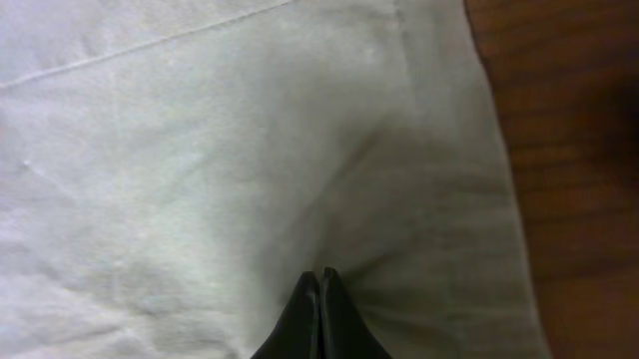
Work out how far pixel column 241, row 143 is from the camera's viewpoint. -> I'd estimate 11.1 cm.
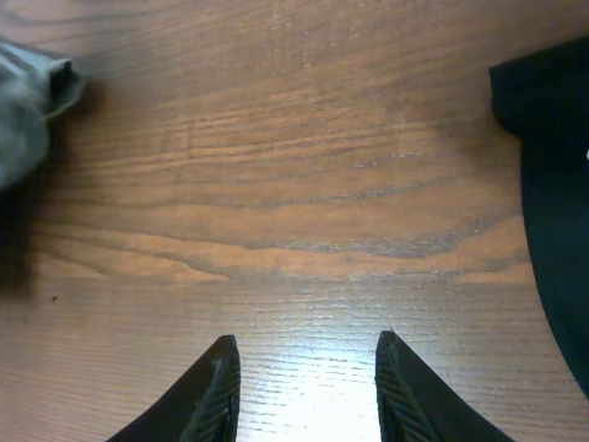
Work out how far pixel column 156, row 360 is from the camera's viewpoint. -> I'd estimate 28.3 cm.
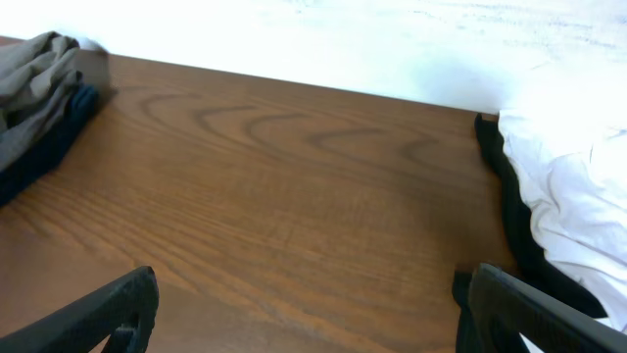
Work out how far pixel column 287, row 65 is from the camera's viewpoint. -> I'd estimate 49.5 cm.
